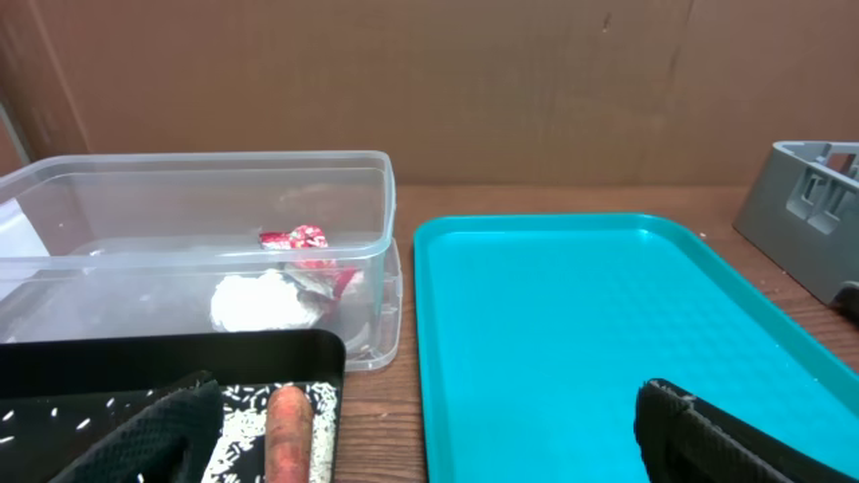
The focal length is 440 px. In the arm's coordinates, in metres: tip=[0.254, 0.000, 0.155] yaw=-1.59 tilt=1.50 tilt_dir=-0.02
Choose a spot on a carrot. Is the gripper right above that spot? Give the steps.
Carrot: pixel (287, 430)
Where the gripper would land: below the image
Offset right in the image ≈ -0.075 m
Offset up in the image ≈ 0.093 m
Image right, in the arm's axes = (cos(yaw), sin(yaw)) = (cos(-1.59), sin(-1.59)) = (-0.019, -1.000)
Image up, in the arm's axes = (-sin(yaw), cos(yaw)) = (1.000, -0.019)
Move = offset right · image right + offset up · image up = -0.075 · (-0.019, -1.000) + 0.093 · (1.000, -0.019) = (0.094, 0.073) m
Target = tip + move = (0.254, 0.000) + (0.094, 0.073) = (0.348, 0.073) m
Distance to move = √(0.094² + 0.073²) = 0.119 m
Lined up (within 0.02 m)? 0.119 ≥ 0.02, so no
